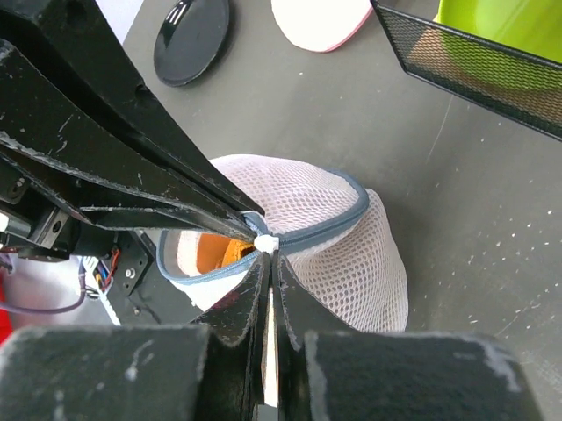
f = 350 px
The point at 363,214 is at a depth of 212 mm.
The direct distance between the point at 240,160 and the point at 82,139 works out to 113 mm.
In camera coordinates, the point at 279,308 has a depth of 91 mm.
